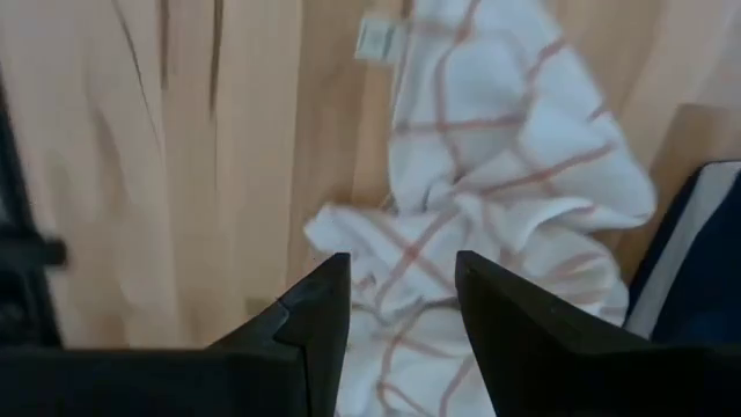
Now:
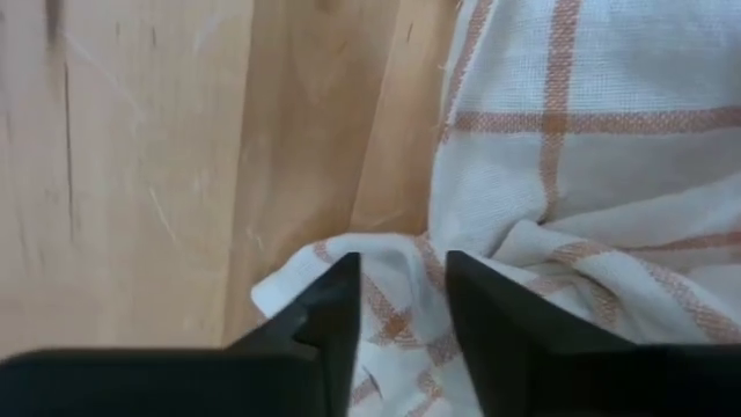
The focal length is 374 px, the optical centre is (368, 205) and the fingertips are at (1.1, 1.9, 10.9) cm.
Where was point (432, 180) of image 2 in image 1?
[389, 163]
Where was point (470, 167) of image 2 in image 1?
[408, 153]
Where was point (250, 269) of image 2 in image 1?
[302, 215]
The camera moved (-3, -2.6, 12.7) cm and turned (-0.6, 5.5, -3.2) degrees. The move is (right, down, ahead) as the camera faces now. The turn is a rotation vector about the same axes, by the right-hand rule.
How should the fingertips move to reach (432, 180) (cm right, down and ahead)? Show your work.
In image 1: (389, 163)
Lens distortion: small
Without the rotation = (389, 163) rotated by (0.6, -5.5, 3.2) degrees = (356, 159)
Parallax in x = 356 - 432 = -76 px
Pixels from centre = 356 - 368 = -12 px
Depth = (focal length * move right - pixels from centre * move ahead) / parallax = (374 * (-3) - (-12) * 12.7) / (-76) = (-1122 - (-152.4)) / (-76) = -969.6 / (-76) = 12.8 cm
Right of the camera = (x - centre x) * depth / focal length = (432 - 368) * 12.8 / 374 = 2.2 cm
Down from the camera = (y - centre y) * depth / focal length = (180 - 205) * 12.8 / 374 = -0.9 cm
From the fingertips = (right, down, depth) - fingertips = (2.2, -0.9, 12.8) - (1.1, 1.9, 10.9) = (1.1, -2.8, 1.9) cm
Would closing now pinch that exact spot? no
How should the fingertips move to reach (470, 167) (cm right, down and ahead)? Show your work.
In image 1: (408, 153)
Lens distortion: small
Without the rotation = (408, 153) rotated by (0.6, -5.5, 3.2) degrees = (375, 151)
Parallax in x = 375 - 470 = -95 px
Pixels from centre = 375 - 368 = 7 px
Depth = (focal length * move right - pixels from centre * move ahead) / parallax = (374 * (-3) - 7 * 12.7) / (-95) = (-1122 - 88.9) / (-95) = -1210.9 / (-95) = 12.7 cm
Right of the camera = (x - centre x) * depth / focal length = (470 - 368) * 12.7 / 374 = 3.5 cm
Down from the camera = (y - centre y) * depth / focal length = (167 - 205) * 12.7 / 374 = -1.3 cm
From the fingertips = (right, down, depth) - fingertips = (3.5, -1.3, 12.7) - (1.1, 1.9, 10.9) = (2.4, -3.2, 1.8) cm
Would closing now pinch that exact spot? no
